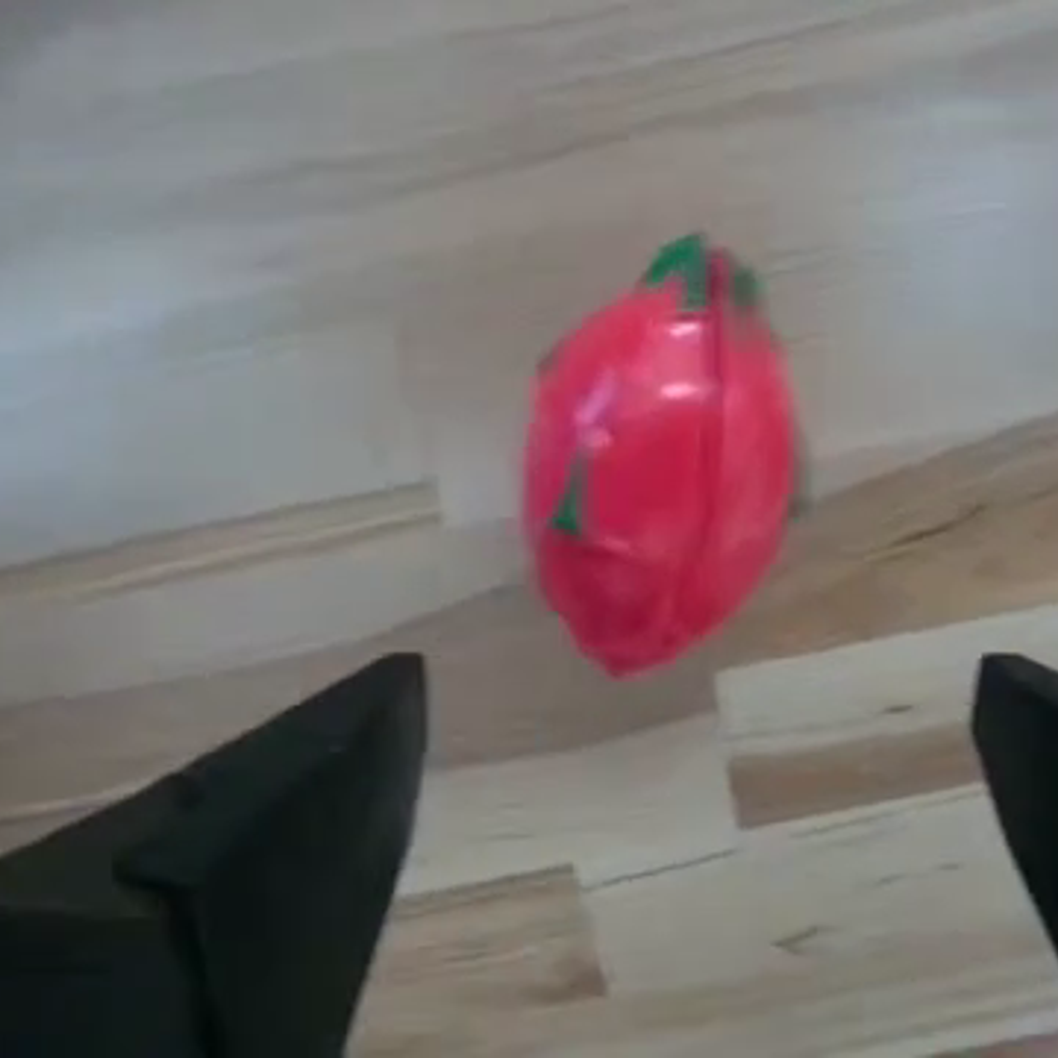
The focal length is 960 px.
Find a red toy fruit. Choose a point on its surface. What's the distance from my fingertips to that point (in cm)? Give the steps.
Where the fingertips would meet: pixel (724, 704), depth ≈ 11.0 cm
Red toy fruit: pixel (659, 451), depth ≈ 14.7 cm
Forward = object depth - fingertip depth = 14.7 - 11.0 = 3.7 cm
Right of the fingertips ≈ -0.7 cm
Down from the fingertips ≈ -3.2 cm
Total distance = √(forward² + right² + down²) = √(3.7² + (-0.7)² + (-3.2)²) = 4.9 cm
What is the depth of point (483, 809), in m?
0.219
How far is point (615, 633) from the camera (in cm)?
15.7
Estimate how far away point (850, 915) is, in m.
0.240
